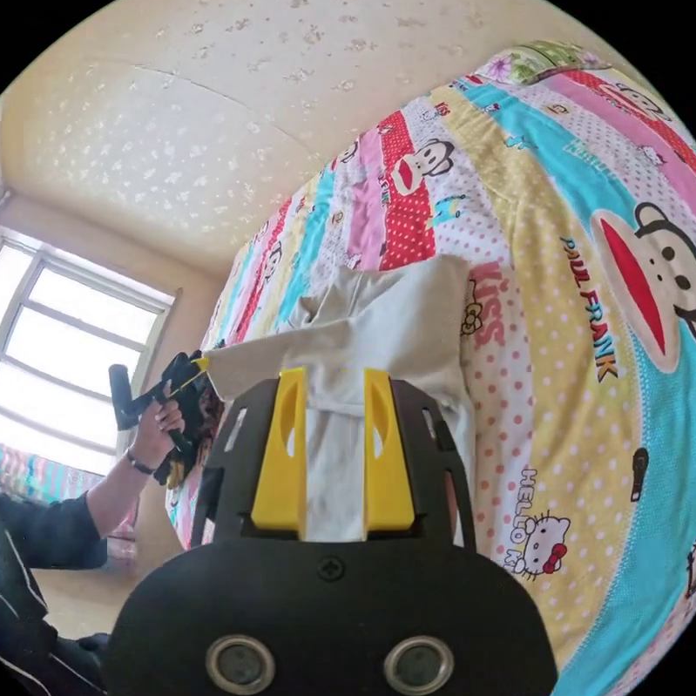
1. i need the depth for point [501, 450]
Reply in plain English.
Its depth is about 7.3 inches.
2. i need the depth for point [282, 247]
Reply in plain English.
Its depth is about 34.1 inches.
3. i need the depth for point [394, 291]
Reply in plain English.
Its depth is about 12.5 inches.
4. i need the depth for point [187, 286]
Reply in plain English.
Its depth is about 63.4 inches.
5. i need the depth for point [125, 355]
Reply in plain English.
Its depth is about 53.5 inches.
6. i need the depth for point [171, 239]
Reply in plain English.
Its depth is about 54.8 inches.
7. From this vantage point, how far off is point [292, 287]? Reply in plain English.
It's 25.6 inches away.
